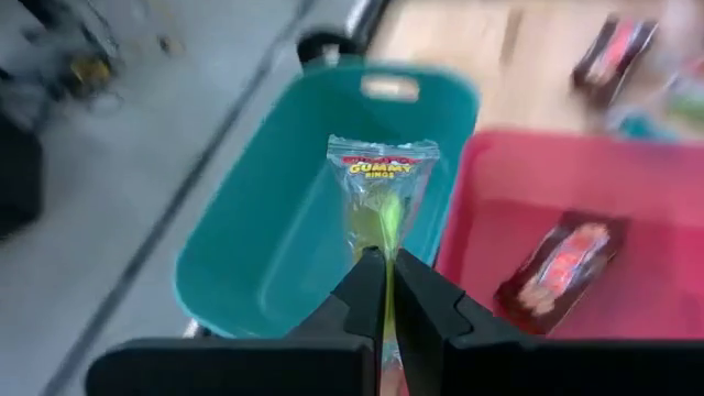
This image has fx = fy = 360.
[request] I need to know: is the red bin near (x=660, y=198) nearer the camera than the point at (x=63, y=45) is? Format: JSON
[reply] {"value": true}
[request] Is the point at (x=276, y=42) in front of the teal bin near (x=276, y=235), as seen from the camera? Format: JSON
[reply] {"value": false}
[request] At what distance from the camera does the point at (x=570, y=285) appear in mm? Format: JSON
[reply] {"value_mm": 198}
